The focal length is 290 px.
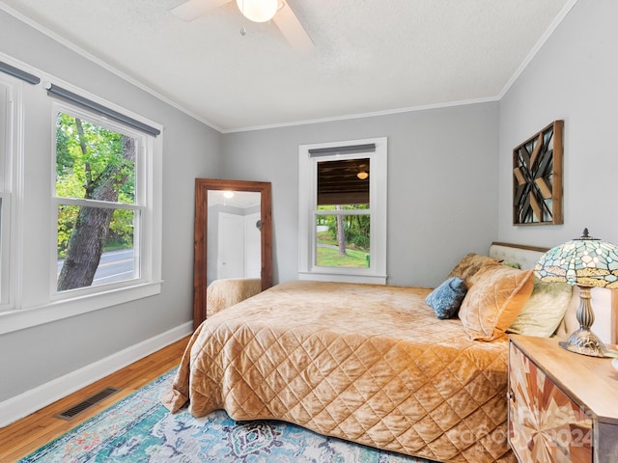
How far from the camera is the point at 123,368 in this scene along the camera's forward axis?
8.21 ft

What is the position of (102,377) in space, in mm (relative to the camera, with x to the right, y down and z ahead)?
(-1667, 1183, 2348)

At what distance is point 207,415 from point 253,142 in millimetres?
3047

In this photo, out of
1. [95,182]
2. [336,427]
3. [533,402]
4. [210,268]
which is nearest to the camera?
[533,402]

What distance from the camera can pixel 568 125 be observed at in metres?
1.69

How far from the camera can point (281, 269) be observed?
145 inches

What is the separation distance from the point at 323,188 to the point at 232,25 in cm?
201

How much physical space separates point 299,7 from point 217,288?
284 centimetres

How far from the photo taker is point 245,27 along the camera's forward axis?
1915mm

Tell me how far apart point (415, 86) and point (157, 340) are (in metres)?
3.51

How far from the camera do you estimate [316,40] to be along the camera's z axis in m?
2.05

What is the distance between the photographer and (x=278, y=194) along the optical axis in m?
3.69

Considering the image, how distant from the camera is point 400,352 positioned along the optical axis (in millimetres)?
1562

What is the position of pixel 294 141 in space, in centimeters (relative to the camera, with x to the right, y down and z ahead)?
(-19, -113, 364)

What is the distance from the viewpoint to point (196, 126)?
3.44 metres

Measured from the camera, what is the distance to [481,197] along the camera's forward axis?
301 centimetres

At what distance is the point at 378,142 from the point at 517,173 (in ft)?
4.63

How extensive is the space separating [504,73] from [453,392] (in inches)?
101

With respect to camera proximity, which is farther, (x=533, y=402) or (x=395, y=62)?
(x=395, y=62)

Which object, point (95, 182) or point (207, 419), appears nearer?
point (207, 419)

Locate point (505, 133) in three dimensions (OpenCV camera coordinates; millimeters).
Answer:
(1876, -935, 2771)

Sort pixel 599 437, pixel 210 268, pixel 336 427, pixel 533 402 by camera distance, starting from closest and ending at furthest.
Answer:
pixel 599 437, pixel 533 402, pixel 336 427, pixel 210 268

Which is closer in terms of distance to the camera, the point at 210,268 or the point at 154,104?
the point at 154,104
